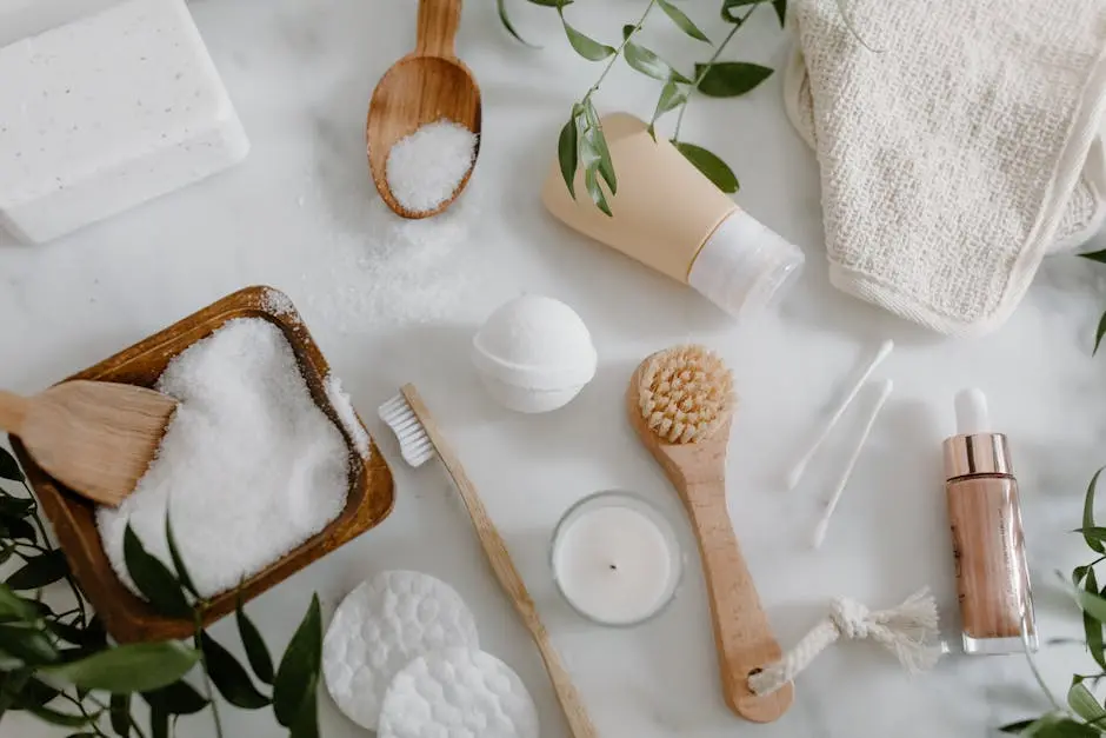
gripper aperture needed for the beige cosmetic tube in centimetres?
4.2 cm
How much does the cotton swab @ (851, 464) measure along its longest side in centimetres?
7.3 cm
How long is it, the white rope @ (861, 626) in centimetres?
7.7 cm
Looking at this picture, how long is the serum dropper bottle in centimetres?
10.3 cm
Planning a pinch grasp on the wooden bowl @ (146, 372): how wide is it in centimetres?
11.9 cm
Does the serum dropper bottle fit in 1 cm of space side to side? Yes or no?
no
Straight-line distance, the beige cosmetic tube @ (677, 221) to the serum dropper bottle @ (987, 533) in centimetres?
17.2 cm
